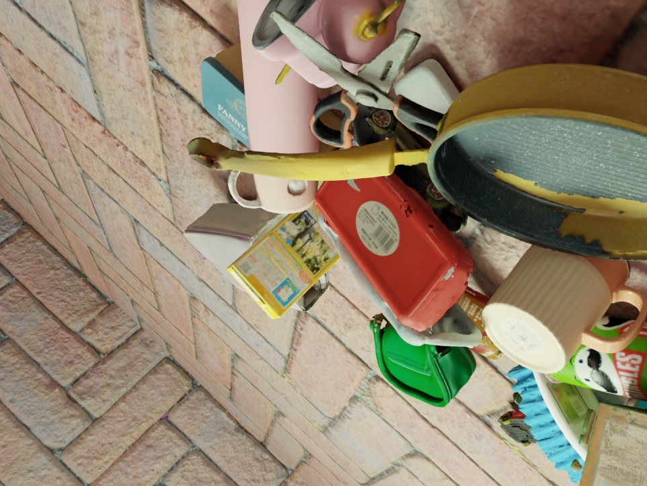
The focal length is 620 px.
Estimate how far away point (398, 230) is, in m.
0.50
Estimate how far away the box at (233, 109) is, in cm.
66.9
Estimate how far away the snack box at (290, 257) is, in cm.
78.6
